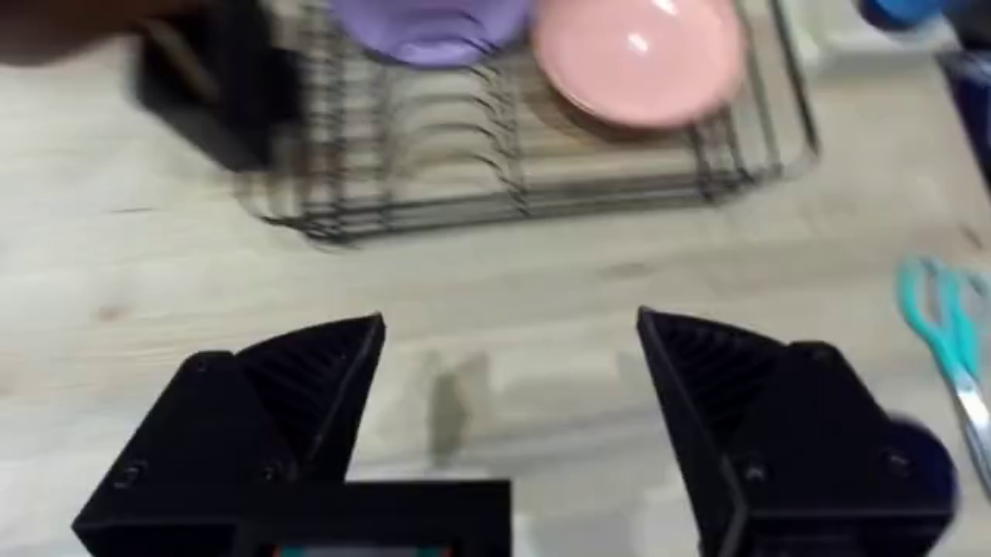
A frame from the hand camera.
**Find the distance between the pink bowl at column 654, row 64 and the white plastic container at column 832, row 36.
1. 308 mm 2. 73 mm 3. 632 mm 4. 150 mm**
4

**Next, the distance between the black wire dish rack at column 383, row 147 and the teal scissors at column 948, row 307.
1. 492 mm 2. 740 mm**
1

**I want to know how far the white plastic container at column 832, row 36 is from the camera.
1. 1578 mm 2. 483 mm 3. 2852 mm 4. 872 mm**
2

